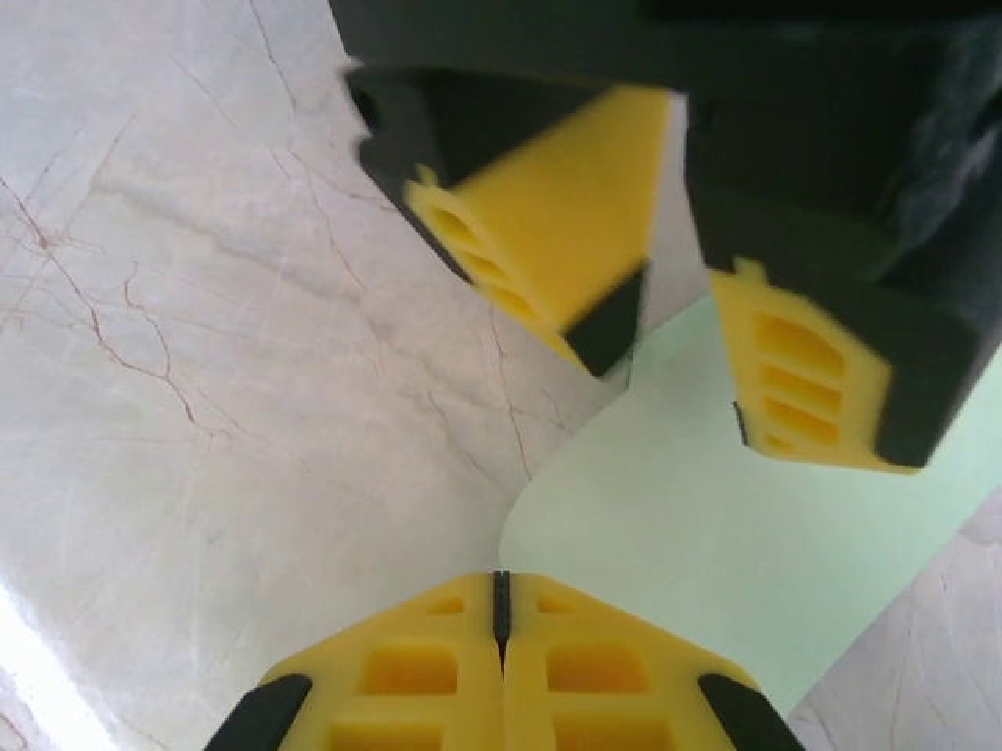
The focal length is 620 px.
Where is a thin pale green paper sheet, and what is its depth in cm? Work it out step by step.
Pixel: (763, 559)
Edge pixels: (636, 368), (904, 586)
Size in the image = √((904 - 636)² + (586 - 368)²) = 345 px
Actual size ≈ 9.2 cm
Distance from the camera = focal length · actual size / size in the image = 620 · 9.2 / 345 = 16.5 cm
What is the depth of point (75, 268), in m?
0.138
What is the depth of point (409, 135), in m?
0.089
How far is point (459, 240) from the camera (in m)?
0.110
